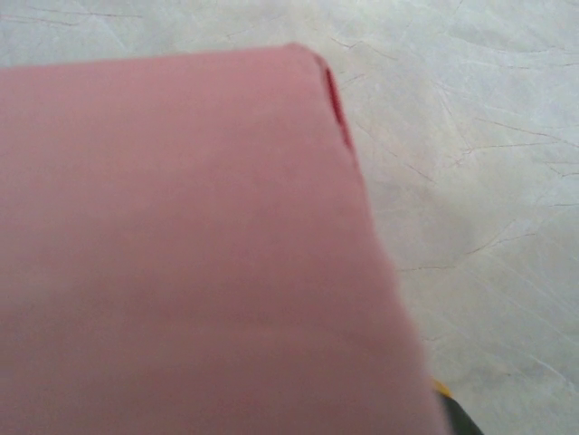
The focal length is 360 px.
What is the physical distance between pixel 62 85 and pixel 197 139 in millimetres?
60

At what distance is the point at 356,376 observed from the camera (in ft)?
0.235

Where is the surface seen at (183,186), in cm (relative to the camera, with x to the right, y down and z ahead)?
(-3.5, -1.1, 12.1)

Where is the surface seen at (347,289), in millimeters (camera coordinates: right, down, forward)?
(20, 23, 113)

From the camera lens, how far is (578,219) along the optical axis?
144 millimetres

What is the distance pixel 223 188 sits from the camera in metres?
0.123

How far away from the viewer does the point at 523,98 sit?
0.162 m

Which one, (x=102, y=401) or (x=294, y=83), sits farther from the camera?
(x=294, y=83)

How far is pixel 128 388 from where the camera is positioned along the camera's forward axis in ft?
0.316

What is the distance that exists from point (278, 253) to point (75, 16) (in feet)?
0.462

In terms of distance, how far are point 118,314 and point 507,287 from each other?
0.443ft

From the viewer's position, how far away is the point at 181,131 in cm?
13.0

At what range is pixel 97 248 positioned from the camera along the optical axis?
10.9 cm

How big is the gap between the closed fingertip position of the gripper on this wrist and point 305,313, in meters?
0.017

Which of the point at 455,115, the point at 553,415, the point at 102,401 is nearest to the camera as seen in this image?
the point at 102,401

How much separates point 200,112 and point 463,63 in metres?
0.125

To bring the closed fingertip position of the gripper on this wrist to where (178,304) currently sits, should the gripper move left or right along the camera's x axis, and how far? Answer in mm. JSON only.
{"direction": "left", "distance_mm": 33}

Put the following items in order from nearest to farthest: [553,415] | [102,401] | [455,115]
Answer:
[102,401] → [553,415] → [455,115]

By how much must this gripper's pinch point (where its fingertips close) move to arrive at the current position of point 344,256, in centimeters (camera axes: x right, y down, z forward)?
(1.8, -2.2, 2.5)

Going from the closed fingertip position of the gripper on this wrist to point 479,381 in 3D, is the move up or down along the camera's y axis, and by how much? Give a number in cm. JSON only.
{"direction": "down", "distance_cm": 2.1}

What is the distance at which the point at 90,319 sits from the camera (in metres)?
0.101

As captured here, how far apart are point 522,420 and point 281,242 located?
10.0cm

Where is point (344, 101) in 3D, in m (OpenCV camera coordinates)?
(0.025, -0.050, 0.153)

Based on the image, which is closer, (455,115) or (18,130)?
(18,130)

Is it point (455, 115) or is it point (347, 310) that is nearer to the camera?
point (347, 310)

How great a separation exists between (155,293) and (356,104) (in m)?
0.110

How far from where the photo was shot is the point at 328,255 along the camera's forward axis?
0.116 meters
